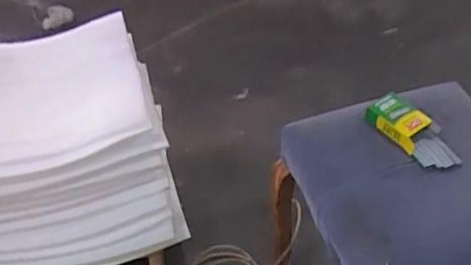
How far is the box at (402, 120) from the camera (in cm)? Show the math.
Opposite edges: (366, 109), (414, 147)
True size ≈ 12.7 cm
Size in the image = √((414 - 366)² + (147 - 109)²) = 61 px
Focal length ≈ 540 px
Distance = focal length · true size / size in the image = 540 · 12.7 / 61 = 112.4 cm
